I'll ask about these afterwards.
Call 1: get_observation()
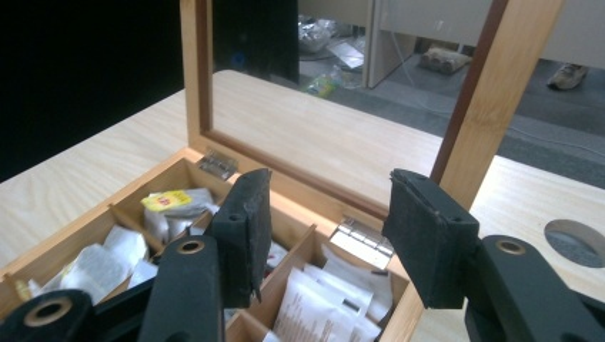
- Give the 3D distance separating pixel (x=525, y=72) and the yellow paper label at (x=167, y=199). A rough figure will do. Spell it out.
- Nine inches.
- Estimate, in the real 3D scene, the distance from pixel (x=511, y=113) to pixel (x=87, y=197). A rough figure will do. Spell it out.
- Sixteen inches.
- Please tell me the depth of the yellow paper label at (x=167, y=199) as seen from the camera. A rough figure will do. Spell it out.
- Nine inches.
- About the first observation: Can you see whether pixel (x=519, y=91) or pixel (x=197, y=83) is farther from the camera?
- Pixel (x=197, y=83).
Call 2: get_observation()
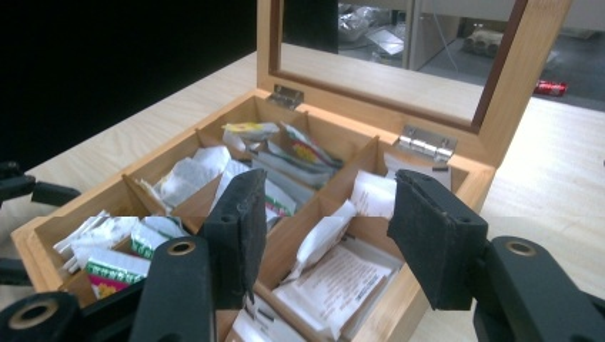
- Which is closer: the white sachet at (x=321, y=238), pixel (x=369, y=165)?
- The white sachet at (x=321, y=238).
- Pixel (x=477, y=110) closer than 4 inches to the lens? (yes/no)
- No.
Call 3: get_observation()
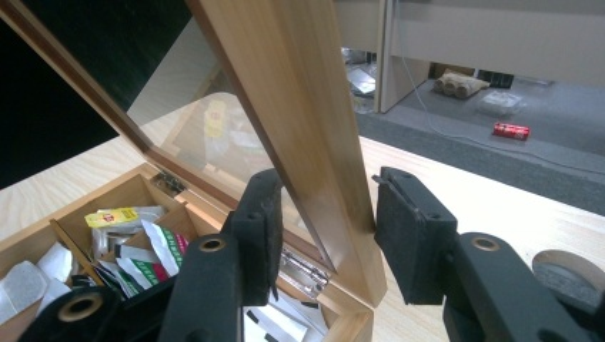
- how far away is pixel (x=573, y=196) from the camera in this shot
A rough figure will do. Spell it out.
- Forty-four inches.
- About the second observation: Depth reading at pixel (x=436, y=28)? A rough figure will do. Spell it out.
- Sixty-five inches.
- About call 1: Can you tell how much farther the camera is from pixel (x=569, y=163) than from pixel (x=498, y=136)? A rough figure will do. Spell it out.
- Forty-three inches.
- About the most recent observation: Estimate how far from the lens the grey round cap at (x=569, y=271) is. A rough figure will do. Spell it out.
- Ten inches.
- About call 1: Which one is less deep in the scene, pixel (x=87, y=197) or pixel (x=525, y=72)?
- Pixel (x=525, y=72).
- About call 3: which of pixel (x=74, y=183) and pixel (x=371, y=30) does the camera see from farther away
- Pixel (x=371, y=30).
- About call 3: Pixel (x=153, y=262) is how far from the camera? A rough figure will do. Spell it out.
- Eight inches.
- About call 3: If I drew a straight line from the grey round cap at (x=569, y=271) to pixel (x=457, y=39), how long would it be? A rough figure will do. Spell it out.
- Fifty-two inches.
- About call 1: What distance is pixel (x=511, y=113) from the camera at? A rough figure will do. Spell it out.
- Five inches.
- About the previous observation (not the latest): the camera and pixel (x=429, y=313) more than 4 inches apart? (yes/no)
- Yes.
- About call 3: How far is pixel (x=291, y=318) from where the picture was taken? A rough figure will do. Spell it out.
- Seven inches.
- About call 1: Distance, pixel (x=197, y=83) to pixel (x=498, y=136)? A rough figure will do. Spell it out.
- Eight inches.
